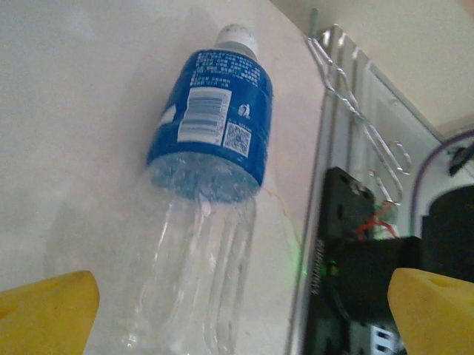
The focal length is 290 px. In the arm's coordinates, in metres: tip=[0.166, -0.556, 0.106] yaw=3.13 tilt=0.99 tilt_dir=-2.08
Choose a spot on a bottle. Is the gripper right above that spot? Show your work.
Bottle: pixel (176, 302)
Spot straight below the gripper: (151, 288)
Offset right in the picture ~ 0.016 m
Offset up in the picture ~ -0.008 m
Picture right, in the arm's axes = (cos(yaw), sin(yaw)) = (cos(3.13), sin(3.13)) = (-1.000, 0.012)
Picture up, in the arm's axes = (-sin(yaw), cos(yaw)) = (-0.012, -1.000)
Move = offset right * picture right + offset up * picture up = 0.016 * (-1.000, 0.012) + (-0.008) * (-0.012, -1.000) = (-0.016, 0.008) m
Goal = tip + move = (0.166, -0.556) + (-0.016, 0.008) = (0.150, -0.548) m
Distance to move = sqrt((-0.016)**2 + 0.008**2) = 0.018 m
Lined up (within 0.02 m)? 0.018 < 0.02, so yes
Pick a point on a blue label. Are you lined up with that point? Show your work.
Blue label: pixel (218, 110)
Spot straight below the gripper: (151, 288)
Offset right in the picture ~ 0.005 m
Offset up in the picture ~ 0.082 m
Picture right, in the arm's axes = (cos(yaw), sin(yaw)) = (cos(3.13), sin(3.13)) = (-1.000, 0.012)
Picture up, in the arm's axes = (-sin(yaw), cos(yaw)) = (-0.012, -1.000)
Move = offset right * picture right + offset up * picture up = 0.005 * (-1.000, 0.012) + 0.082 * (-0.012, -1.000) = (-0.006, -0.082) m
Goal = tip + move = (0.166, -0.556) + (-0.006, -0.082) = (0.160, -0.638) m
Distance to move = sqrt((-0.006)**2 + (-0.082)**2) = 0.082 m
Lined up (within 0.02 m)? 0.082 >= 0.02, so no
